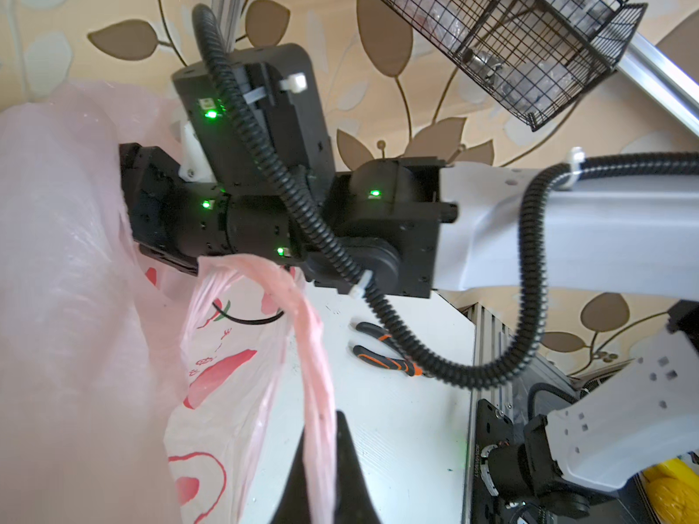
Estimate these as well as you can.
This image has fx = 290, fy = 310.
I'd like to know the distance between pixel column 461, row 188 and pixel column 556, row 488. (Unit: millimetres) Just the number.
380
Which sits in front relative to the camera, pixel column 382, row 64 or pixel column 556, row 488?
pixel column 556, row 488
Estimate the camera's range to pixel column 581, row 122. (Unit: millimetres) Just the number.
446
